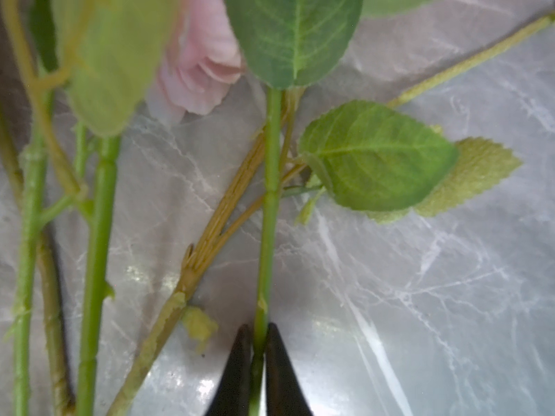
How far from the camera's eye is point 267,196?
0.092m

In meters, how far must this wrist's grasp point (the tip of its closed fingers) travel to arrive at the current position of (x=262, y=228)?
0.042

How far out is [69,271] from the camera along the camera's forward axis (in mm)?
87

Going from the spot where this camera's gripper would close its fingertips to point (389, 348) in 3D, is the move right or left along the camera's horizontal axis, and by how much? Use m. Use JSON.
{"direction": "right", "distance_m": 0.057}

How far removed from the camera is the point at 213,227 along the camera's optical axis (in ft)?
0.299

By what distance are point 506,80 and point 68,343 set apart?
0.212 m

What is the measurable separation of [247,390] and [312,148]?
6.8 centimetres

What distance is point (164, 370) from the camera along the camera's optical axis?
94mm

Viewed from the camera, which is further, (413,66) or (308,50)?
(413,66)

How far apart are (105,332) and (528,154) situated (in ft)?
0.641

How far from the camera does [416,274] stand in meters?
0.108

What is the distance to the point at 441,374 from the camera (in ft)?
0.366

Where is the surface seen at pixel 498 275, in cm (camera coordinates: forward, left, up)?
(11.3, -9.8, -2.8)

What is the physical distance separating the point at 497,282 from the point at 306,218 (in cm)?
9.1

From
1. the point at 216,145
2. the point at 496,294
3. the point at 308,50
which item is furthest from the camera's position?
the point at 496,294

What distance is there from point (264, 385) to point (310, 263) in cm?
4.7

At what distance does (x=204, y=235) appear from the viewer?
9.1 centimetres

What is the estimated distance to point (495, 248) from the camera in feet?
0.370

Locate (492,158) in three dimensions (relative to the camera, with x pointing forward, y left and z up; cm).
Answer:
(8.6, -7.2, 1.6)

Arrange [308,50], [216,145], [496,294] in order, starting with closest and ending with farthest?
[308,50] → [216,145] → [496,294]

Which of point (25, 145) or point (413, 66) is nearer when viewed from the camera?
point (25, 145)

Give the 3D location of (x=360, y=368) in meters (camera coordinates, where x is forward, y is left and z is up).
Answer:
(0.106, -0.035, -0.065)

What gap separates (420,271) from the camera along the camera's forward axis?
10.8 cm

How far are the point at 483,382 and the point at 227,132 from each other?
153 millimetres

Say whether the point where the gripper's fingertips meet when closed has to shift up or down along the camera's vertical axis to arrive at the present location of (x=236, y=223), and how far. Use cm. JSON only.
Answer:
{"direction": "up", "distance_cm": 4.3}

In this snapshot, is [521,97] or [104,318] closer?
[104,318]

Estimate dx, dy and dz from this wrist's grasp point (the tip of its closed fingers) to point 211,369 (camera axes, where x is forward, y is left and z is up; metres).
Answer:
(0.002, 0.019, -0.014)
